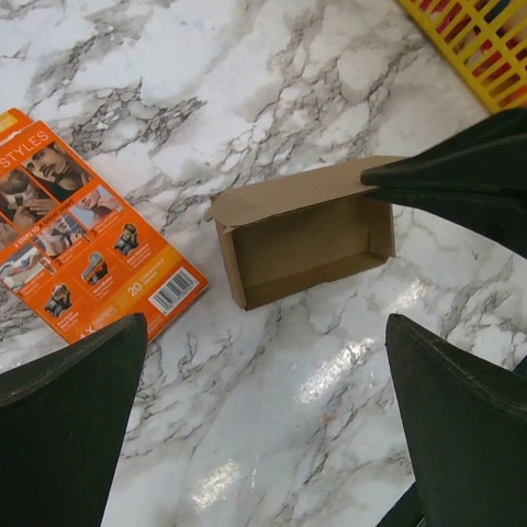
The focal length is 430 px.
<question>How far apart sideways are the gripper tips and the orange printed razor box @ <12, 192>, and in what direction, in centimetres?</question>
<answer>18.4 centimetres to the left</answer>
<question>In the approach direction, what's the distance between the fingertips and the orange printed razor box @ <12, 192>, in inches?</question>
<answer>6.0 inches</answer>
